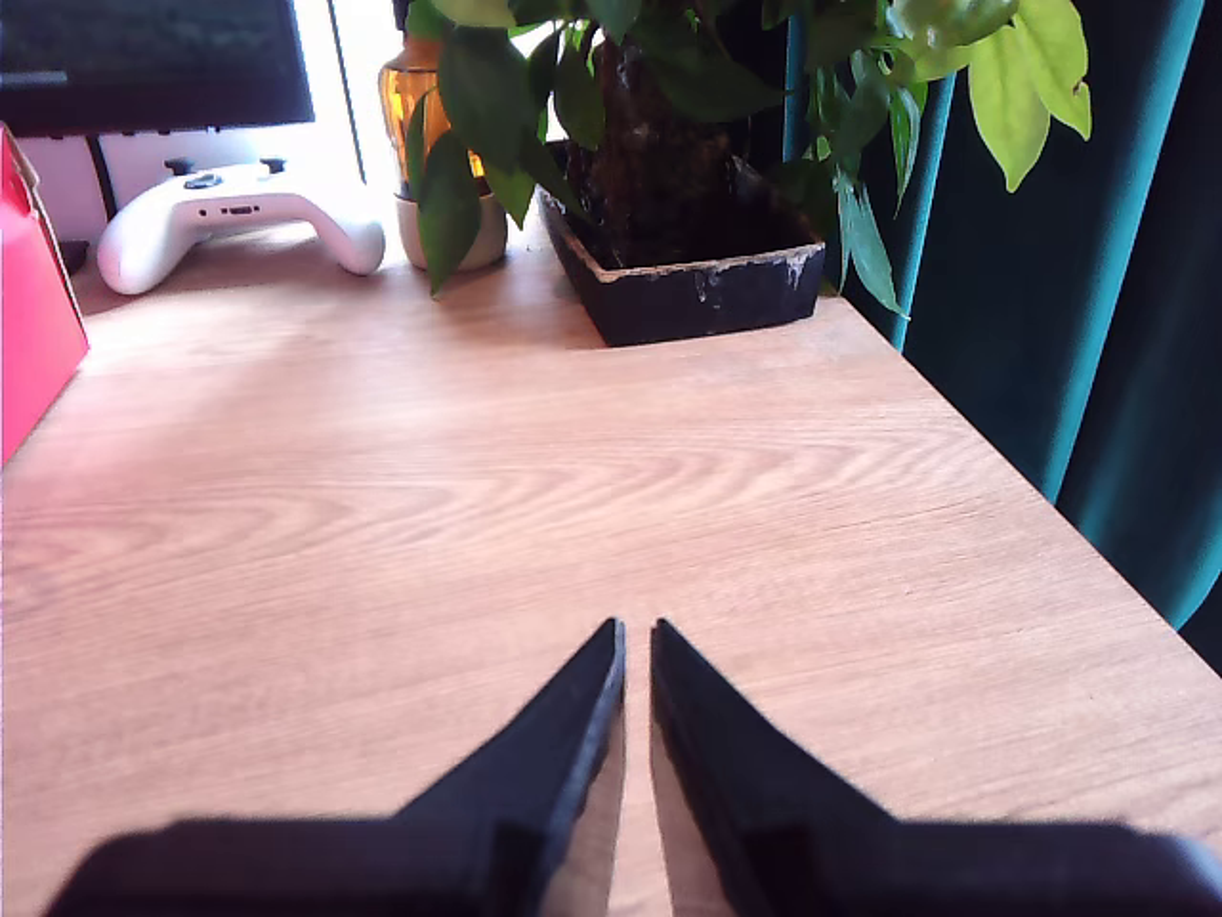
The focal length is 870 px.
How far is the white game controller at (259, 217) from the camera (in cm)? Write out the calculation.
Real size: about 14.8 cm
Opposite edges: (105, 230), (373, 208)
Apparent size = sqrt((373 - 105)^2 + (230 - 208)^2) = 269 px
Distance from the camera = focal length * real size / apparent size = 870 * 14.8 / 269 = 47.9 cm
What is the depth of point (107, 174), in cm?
53.7
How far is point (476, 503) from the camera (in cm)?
33.8
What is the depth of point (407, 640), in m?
0.281
